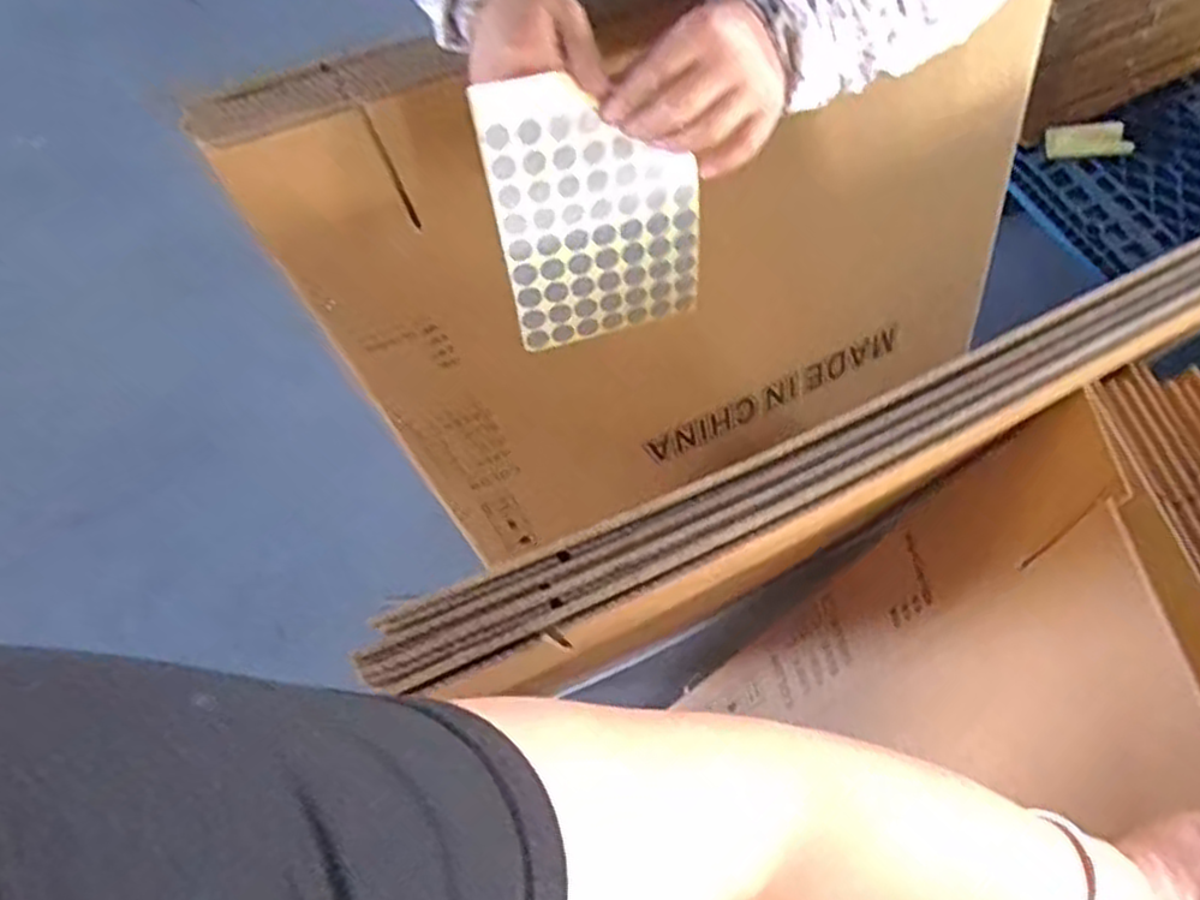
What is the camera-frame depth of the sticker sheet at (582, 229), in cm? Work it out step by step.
Edges: (560, 72), (618, 332)
Real size across the view ≈ 19.5 cm
Size in the image = √((618 − 560)² + (332 − 72)²) = 266 px
Focal length ≈ 880 px
Distance = focal length × real size / size in the image = 880 × 19.5 / 266 = 64.5 cm
